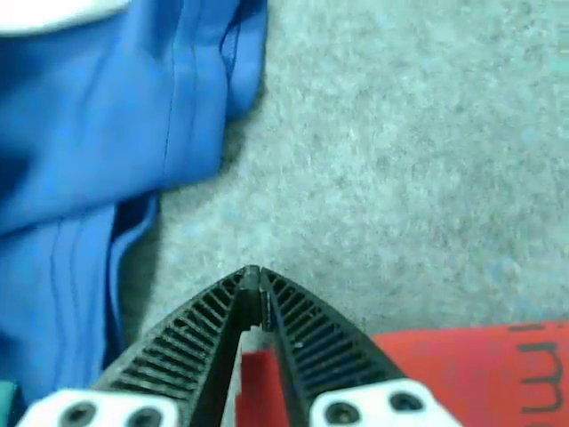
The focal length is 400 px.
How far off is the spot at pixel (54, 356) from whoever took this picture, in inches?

5.0

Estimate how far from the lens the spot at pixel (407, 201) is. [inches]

5.7

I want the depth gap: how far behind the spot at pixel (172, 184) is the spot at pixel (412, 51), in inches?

1.0

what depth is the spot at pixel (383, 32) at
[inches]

6.6

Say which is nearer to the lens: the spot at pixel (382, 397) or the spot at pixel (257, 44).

spot at pixel (382, 397)

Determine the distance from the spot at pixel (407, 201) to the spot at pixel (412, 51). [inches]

2.5

